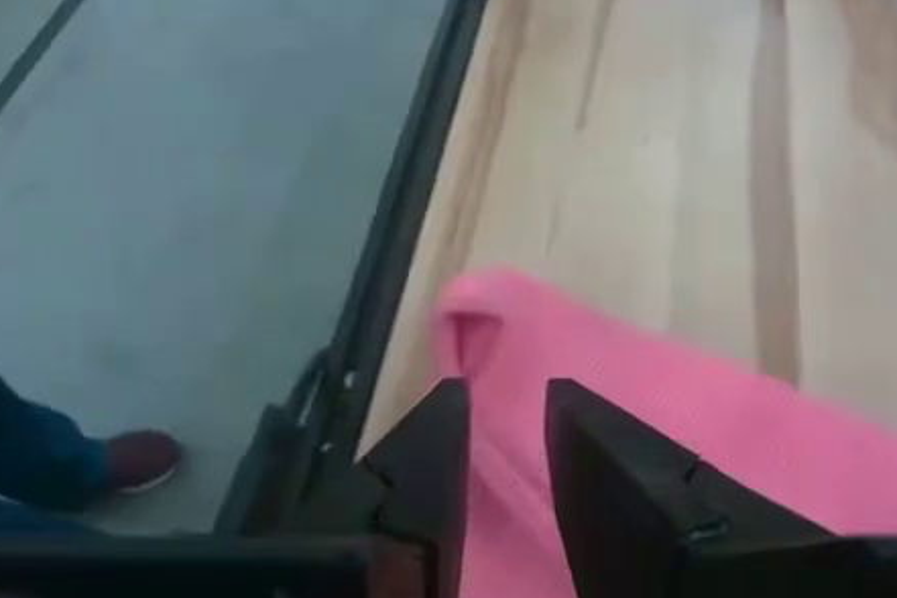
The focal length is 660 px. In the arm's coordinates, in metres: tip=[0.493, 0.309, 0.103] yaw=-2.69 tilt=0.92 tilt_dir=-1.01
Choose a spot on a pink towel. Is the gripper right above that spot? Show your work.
Pink towel: pixel (863, 481)
Where the gripper would land: (522, 524)
Error right in the picture: about 0.102 m
Error up in the picture: about 0.013 m
Picture right, in the arm's axes = (cos(yaw), sin(yaw)) = (cos(-2.69), sin(-2.69)) = (-0.900, -0.436)
Picture up, in the arm's axes = (-sin(yaw), cos(yaw)) = (0.436, -0.900)
Move = error right * picture right + error up * picture up = 0.102 * (-0.900, -0.436) + 0.013 * (0.436, -0.900) = (-0.086, -0.056) m
Target = tip + move = (0.493, 0.309) + (-0.086, -0.056) = (0.407, 0.253) m
Length of the move = sqrt((-0.086)^2 + (-0.056)^2) = 0.103 m
Lined up (within 0.02 m)? 0.103 >= 0.02, so no
